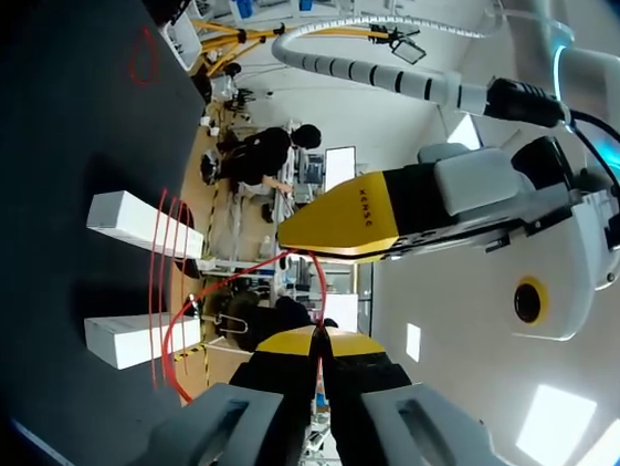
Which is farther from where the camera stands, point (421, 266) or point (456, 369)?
point (421, 266)

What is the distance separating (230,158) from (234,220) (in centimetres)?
94.4

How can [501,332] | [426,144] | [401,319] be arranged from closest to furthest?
[501,332] < [426,144] < [401,319]

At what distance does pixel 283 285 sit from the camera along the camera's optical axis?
2084mm

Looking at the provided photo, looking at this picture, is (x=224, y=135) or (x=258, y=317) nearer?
(x=258, y=317)

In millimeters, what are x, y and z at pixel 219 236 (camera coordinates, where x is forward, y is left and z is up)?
(2428, 996, -40)

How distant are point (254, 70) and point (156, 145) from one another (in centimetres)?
235.7

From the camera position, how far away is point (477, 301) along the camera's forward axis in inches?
69.94

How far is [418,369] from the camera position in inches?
115.22

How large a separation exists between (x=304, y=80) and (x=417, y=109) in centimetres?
158.5

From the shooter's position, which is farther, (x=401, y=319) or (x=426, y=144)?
(x=401, y=319)

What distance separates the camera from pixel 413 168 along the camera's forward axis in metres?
0.078

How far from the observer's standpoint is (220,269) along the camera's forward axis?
229.7 cm

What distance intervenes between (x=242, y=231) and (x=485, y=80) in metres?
3.466

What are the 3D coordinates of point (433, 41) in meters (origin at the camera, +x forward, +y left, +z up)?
(1.489, -1.220, 1.922)

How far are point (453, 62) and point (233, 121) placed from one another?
268.6cm

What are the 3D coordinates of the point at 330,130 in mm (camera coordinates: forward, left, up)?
(3371, -316, 1598)

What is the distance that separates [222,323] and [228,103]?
87.31 inches

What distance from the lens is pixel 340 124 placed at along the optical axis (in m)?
3.212

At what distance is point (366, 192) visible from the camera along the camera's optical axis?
0.082 meters

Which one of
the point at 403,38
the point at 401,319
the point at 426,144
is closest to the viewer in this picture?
the point at 403,38

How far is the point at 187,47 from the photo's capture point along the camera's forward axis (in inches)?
44.96

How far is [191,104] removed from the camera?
56.7 cm
